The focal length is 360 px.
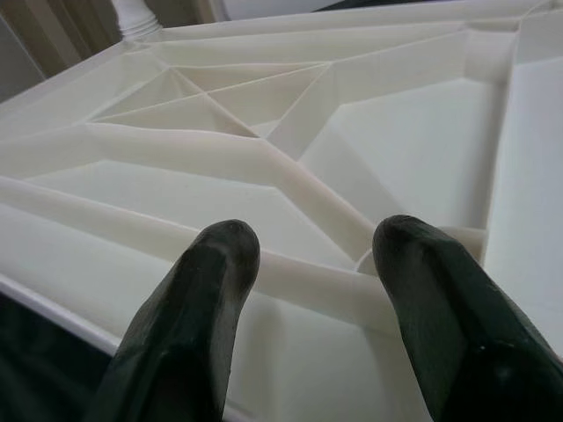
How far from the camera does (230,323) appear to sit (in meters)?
0.07

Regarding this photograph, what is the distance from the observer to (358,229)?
0.448 ft

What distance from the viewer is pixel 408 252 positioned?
0.264 feet

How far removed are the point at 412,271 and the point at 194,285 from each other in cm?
4.6

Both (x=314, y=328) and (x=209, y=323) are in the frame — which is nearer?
(x=209, y=323)

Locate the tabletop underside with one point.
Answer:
(263, 167)

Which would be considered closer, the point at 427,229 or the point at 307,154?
the point at 427,229

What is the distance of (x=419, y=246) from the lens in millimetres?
77

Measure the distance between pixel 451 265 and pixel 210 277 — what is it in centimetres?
4.7

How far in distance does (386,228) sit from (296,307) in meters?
0.05

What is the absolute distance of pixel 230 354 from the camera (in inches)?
2.96

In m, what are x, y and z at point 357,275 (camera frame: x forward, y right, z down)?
(0.114, 0.023, 0.021)

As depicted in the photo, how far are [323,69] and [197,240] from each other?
161 mm

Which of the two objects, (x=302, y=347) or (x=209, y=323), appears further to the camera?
(x=302, y=347)

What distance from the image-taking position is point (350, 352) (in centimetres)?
11.4

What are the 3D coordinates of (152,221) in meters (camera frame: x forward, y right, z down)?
(0.158, -0.059, 0.004)

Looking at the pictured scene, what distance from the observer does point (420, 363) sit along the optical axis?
2.93 inches

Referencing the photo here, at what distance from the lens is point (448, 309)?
0.06 m
